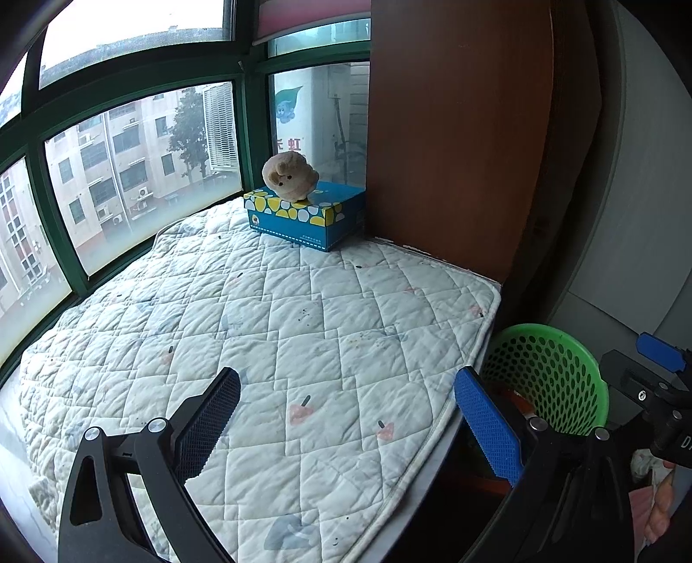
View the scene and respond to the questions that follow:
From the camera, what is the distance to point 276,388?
0.286m

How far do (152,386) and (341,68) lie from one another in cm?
119.2

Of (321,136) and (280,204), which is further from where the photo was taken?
(321,136)

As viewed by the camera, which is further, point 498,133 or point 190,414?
point 498,133

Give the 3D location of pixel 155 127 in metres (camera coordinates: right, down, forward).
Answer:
(-0.487, -0.425, 0.447)

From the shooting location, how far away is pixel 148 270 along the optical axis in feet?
1.568

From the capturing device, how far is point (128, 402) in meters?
0.246

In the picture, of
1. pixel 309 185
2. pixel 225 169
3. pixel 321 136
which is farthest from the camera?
pixel 321 136

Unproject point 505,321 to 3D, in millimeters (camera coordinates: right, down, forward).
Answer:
(563, 96, 812)

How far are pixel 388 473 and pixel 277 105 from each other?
45.47 inches

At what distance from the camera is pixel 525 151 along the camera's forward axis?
0.923ft

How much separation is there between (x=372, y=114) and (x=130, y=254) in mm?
658

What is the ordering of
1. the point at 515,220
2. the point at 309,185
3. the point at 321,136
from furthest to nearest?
the point at 321,136 → the point at 309,185 → the point at 515,220

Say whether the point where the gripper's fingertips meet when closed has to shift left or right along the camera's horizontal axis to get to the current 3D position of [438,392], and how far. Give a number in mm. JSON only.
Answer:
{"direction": "right", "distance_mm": 105}

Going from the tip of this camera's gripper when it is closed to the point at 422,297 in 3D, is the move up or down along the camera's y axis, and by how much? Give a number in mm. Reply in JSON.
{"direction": "up", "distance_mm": 30}

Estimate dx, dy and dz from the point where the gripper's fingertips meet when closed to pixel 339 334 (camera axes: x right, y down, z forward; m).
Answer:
(-0.007, 0.018, 0.216)

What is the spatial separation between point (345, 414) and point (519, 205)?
1.264 ft

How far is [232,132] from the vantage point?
65.0 cm

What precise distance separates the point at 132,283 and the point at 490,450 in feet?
2.084

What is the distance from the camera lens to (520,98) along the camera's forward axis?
0.237 m

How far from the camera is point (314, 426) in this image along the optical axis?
25.0 cm

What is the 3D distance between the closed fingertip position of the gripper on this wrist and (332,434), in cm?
15.6

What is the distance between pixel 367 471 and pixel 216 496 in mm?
154

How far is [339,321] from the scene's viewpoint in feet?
1.195

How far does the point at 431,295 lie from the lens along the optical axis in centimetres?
40.2

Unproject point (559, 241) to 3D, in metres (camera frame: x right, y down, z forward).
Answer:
(0.636, -0.159, 0.592)

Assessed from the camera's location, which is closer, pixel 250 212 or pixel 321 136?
pixel 250 212
